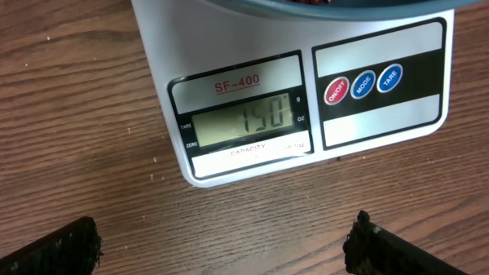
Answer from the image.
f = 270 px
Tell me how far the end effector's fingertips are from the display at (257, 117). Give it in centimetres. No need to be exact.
7
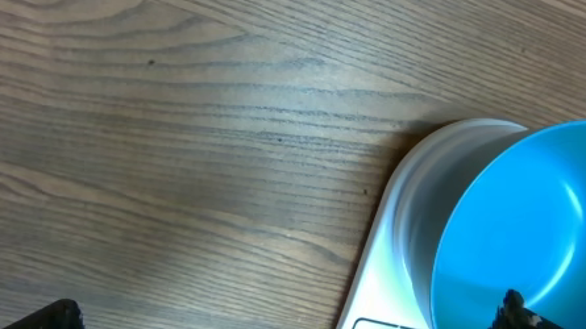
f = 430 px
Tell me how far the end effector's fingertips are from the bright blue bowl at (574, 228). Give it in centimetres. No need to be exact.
28
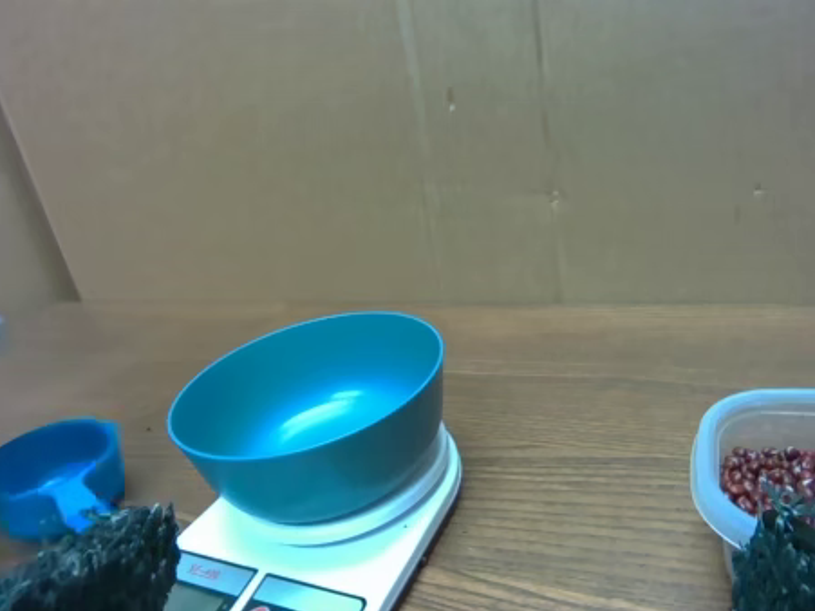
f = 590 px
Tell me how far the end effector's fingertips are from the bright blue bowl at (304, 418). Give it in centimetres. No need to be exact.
35
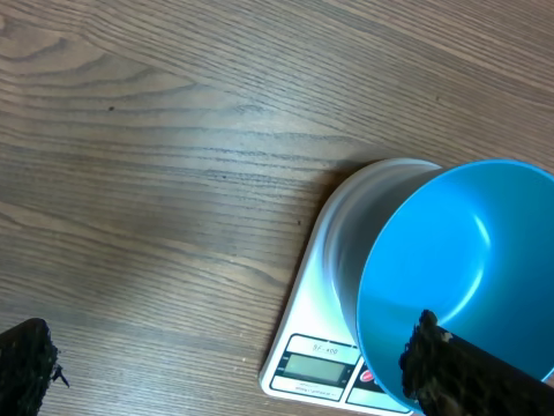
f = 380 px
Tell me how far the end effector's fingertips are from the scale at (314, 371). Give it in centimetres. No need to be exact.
25
